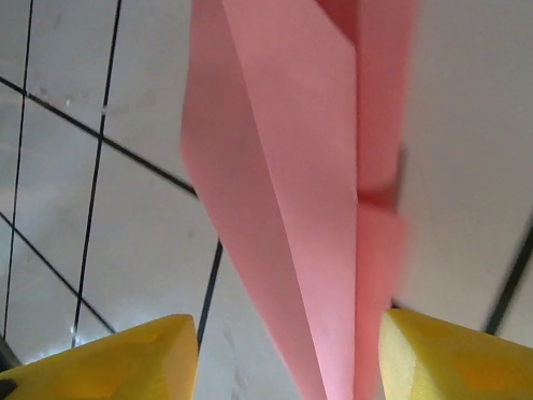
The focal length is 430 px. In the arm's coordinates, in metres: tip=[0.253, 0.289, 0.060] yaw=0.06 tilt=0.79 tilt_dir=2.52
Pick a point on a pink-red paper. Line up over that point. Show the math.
Pink-red paper: pixel (305, 0)
Where the gripper would land: (382, 285)
Gap right in the picture ≈ -0.023 m
Gap up in the picture ≈ 0.094 m
Picture right, in the arm's axes = (cos(yaw), sin(yaw)) = (cos(0.06), sin(0.06)) = (0.998, 0.060)
Picture up, in the arm's axes = (-sin(yaw), cos(yaw)) = (-0.060, 0.998)
Move = gap right · picture right + gap up · picture up = -0.023 · (0.998, 0.060) + 0.094 · (-0.060, 0.998) = (-0.029, 0.092) m
New position = tip + move = (0.253, 0.289) + (-0.029, 0.092) = (0.224, 0.381) m
Distance to move = √((-0.029)² + 0.092²) = 0.096 m
Already lined up (within 0.02 m)? 0.096 ≥ 0.02, so no
